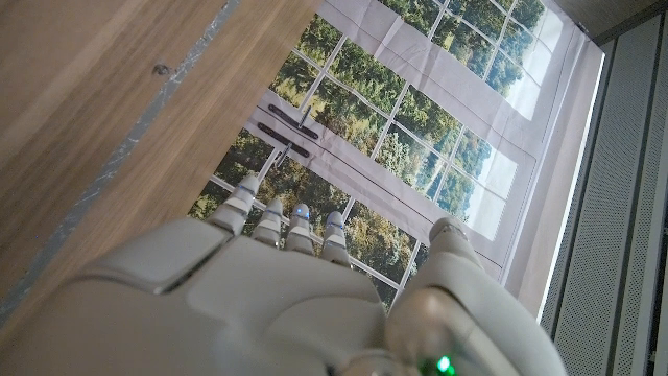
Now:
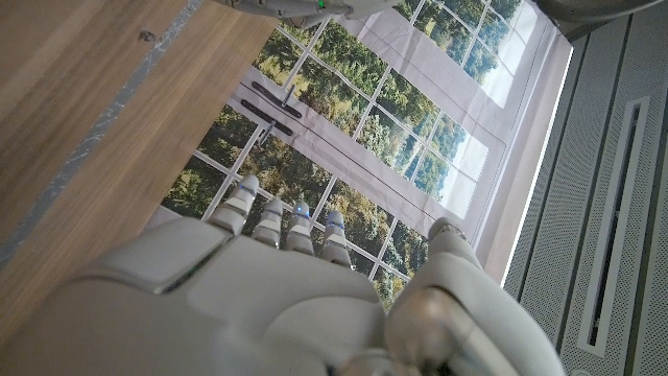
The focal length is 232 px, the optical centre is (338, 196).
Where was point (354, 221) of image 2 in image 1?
[374, 246]
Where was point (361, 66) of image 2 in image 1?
[378, 84]
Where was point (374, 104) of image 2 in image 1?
[392, 122]
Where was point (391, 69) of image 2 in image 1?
[410, 86]
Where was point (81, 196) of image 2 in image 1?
[93, 235]
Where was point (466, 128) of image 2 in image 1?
[491, 143]
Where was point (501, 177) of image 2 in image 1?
[532, 194]
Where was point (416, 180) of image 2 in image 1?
[440, 199]
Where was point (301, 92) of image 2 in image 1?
[317, 113]
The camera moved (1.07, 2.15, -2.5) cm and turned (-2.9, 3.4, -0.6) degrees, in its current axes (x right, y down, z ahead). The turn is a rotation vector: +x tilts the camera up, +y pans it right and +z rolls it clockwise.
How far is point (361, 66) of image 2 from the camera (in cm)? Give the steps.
Same point in image 1: (378, 84)
Lens distortion: small, but non-square pixels can throw off triangulation
Estimated depth ≈ 60.7 cm
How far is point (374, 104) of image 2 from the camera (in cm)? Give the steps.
Same point in image 1: (392, 122)
Lens distortion: small, but non-square pixels can throw off triangulation
Estimated depth ≈ 61.0 cm
